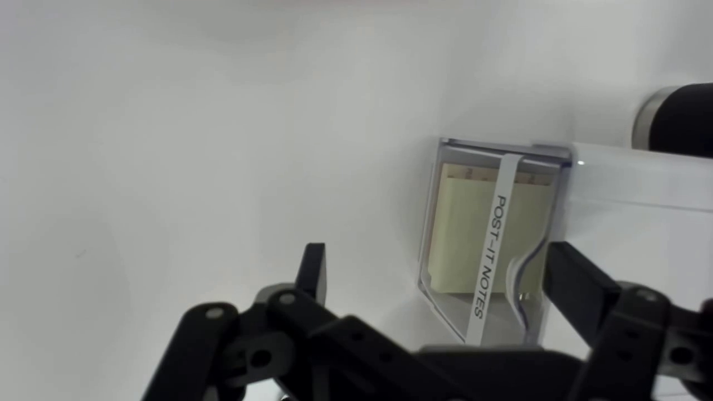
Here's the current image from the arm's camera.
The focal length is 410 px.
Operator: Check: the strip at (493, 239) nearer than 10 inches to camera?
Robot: yes
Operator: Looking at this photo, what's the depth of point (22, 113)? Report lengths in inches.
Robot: 9.2
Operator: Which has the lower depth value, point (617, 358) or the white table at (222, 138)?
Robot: point (617, 358)
